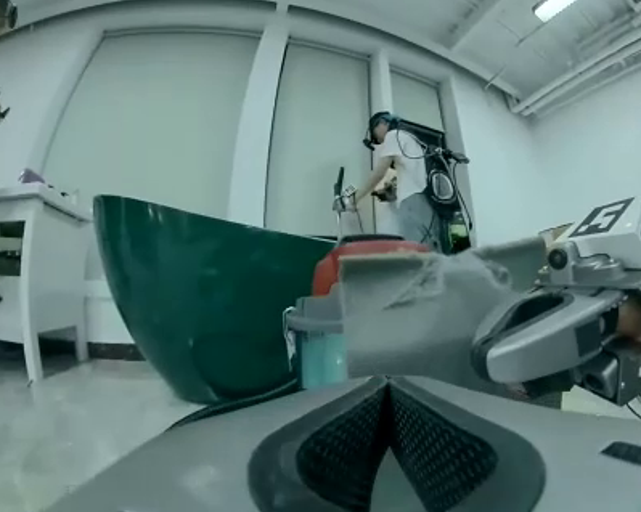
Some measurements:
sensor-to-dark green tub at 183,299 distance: 67.5 cm.
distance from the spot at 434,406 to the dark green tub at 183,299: 74.4 cm.
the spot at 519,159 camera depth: 207.9 cm.
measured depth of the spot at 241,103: 169.1 cm.
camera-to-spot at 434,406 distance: 7.1 cm.
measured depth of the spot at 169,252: 65.6 cm.
